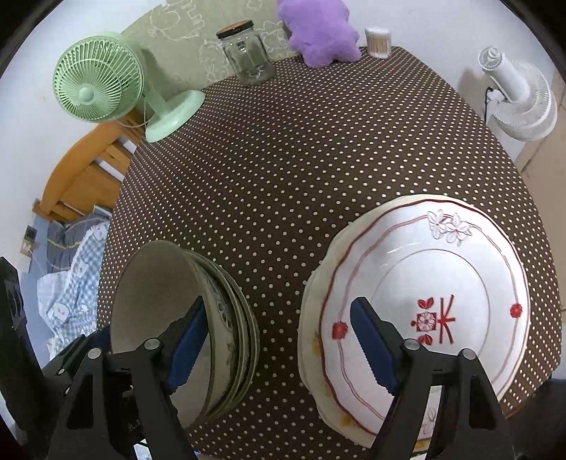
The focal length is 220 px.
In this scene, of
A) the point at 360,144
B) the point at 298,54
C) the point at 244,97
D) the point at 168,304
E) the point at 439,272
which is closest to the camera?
the point at 439,272

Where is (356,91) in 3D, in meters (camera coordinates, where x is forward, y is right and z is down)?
(0.267, 0.118, -0.236)

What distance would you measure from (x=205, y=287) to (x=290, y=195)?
15.5cm

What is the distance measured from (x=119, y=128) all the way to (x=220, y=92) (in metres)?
0.33

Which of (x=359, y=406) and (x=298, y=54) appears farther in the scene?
(x=298, y=54)

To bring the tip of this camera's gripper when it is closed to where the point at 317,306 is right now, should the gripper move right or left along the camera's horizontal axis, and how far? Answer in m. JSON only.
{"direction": "right", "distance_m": 0.023}

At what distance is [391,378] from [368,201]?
0.566ft

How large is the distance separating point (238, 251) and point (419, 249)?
16.9cm

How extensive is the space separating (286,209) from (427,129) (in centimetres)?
21.7

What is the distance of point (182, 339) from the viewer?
0.253ft

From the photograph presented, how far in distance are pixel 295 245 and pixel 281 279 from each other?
0.04 m

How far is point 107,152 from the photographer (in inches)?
19.58

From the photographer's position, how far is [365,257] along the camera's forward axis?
136 millimetres

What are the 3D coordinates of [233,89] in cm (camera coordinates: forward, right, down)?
(37.0, -10.0, -31.9)

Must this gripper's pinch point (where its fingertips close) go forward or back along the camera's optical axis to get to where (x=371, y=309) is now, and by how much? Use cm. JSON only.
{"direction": "back", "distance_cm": 3.2}

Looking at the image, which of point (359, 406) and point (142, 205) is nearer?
point (359, 406)

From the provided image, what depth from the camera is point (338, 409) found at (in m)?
0.11

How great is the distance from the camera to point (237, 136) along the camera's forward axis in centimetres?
29.4

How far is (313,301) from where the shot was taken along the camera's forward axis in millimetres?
144

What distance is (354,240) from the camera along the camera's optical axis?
13.9 centimetres

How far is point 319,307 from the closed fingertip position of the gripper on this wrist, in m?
0.03

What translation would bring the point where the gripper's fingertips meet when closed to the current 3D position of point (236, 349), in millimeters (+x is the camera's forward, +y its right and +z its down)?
(-26, -25, 20)

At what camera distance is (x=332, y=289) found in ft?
0.43

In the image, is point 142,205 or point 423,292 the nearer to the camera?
point 423,292

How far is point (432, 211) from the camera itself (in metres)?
0.13

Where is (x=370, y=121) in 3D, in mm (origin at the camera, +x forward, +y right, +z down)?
(237, 117, -157)

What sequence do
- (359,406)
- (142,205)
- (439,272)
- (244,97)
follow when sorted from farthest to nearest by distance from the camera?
(244,97), (142,205), (439,272), (359,406)
